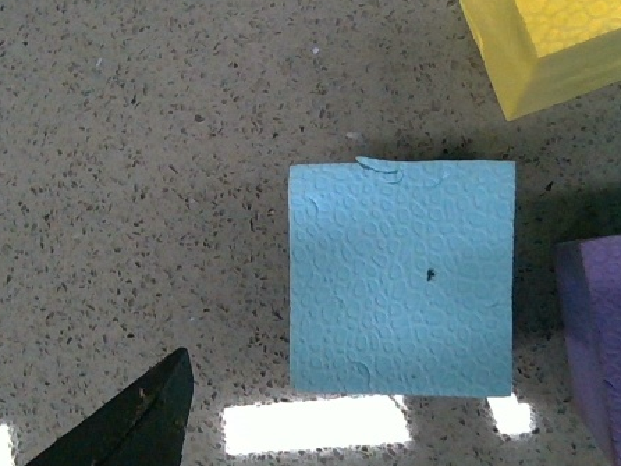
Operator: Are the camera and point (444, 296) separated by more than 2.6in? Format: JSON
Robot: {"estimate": true}
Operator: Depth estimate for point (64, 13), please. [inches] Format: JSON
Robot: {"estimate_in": 9}
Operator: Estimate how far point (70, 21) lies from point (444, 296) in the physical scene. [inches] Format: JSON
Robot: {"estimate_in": 7}
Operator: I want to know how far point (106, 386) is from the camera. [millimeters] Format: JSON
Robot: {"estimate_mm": 217}
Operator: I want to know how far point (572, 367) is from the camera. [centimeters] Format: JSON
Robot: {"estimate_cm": 17}
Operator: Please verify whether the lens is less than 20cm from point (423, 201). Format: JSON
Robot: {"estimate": true}
